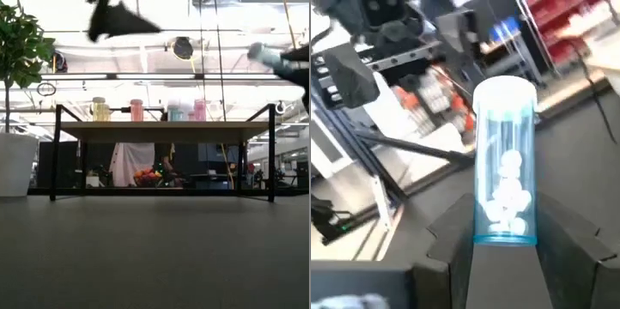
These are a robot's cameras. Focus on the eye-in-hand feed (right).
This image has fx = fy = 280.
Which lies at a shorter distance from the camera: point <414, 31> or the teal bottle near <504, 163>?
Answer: teal bottle near <504, 163>
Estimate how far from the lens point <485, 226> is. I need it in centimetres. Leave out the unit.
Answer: 9.6
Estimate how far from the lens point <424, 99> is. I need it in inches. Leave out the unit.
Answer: 107.6
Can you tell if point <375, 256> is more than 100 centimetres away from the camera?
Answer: No
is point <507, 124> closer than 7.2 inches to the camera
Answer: Yes
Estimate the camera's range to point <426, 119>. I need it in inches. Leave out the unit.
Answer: 110.3
